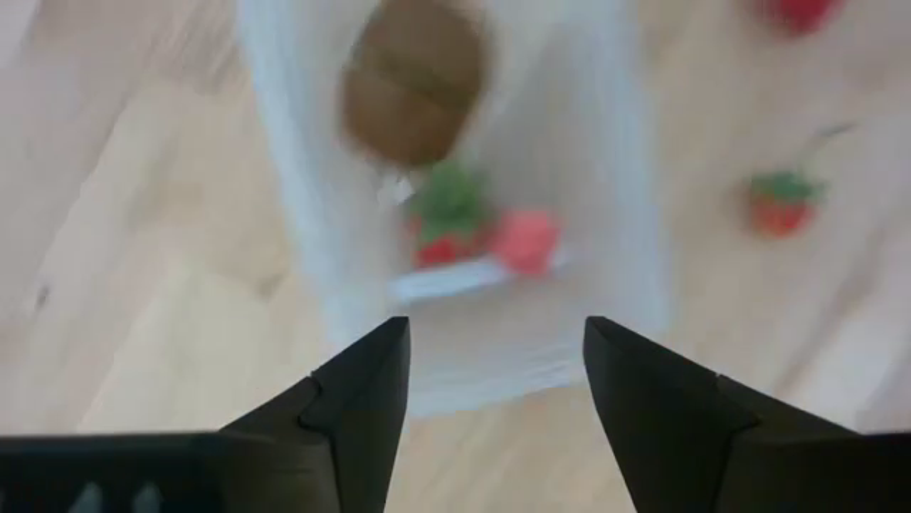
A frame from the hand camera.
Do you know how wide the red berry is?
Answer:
2.4 centimetres
